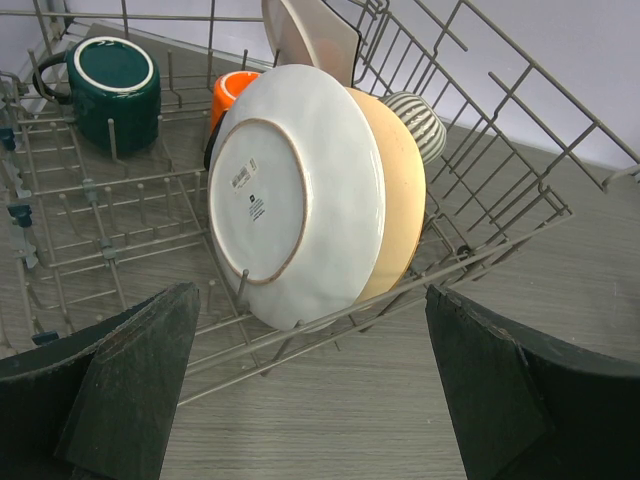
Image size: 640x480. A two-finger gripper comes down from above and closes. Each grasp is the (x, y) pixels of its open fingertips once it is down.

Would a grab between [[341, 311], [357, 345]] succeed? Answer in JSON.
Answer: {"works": true}

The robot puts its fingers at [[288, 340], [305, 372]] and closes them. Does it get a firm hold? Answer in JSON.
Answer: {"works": false, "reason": "slips"}

